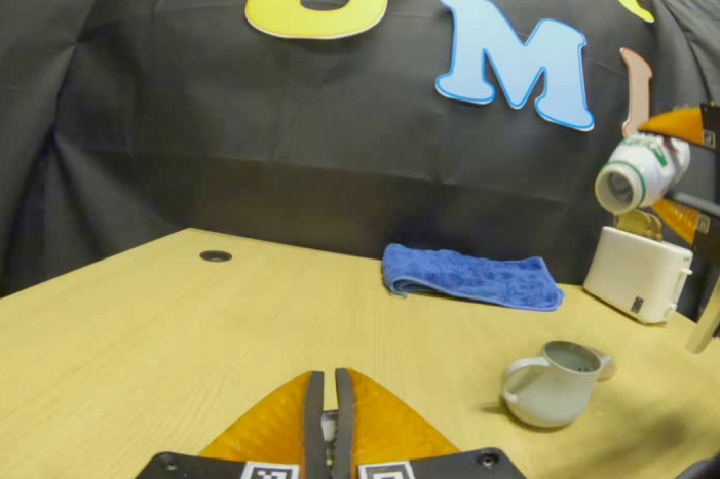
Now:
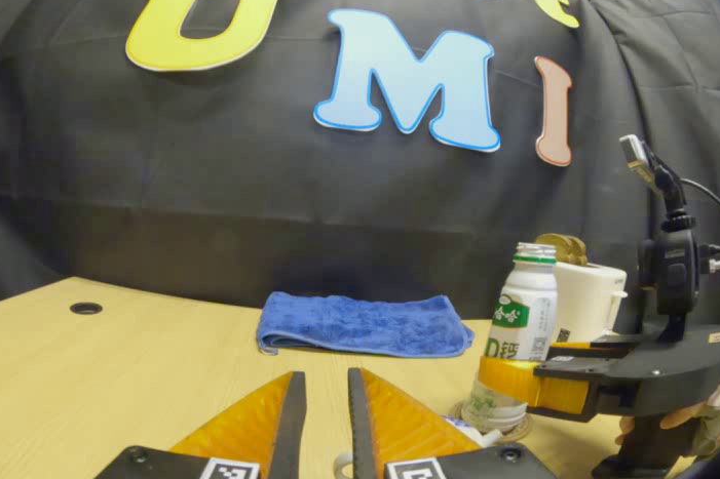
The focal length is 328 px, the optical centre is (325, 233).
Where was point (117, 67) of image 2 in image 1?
[239, 32]
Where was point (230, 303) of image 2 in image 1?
[349, 253]
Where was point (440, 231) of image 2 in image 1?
[540, 199]
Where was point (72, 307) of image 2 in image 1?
[201, 255]
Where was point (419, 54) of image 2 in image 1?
[523, 38]
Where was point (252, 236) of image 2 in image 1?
[378, 193]
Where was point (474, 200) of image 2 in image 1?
[569, 174]
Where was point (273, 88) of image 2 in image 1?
[393, 60]
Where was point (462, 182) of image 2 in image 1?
[561, 156]
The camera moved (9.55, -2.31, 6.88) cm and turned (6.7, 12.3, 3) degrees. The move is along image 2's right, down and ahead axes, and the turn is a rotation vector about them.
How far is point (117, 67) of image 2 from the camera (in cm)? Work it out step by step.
In image 1: (239, 32)
Lens distortion: too large to triangulate
Estimated depth ≈ 48.7 cm
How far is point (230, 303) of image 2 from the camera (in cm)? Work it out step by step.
In image 1: (349, 253)
Lens distortion: too large to triangulate
Estimated depth ≈ 61.3 cm
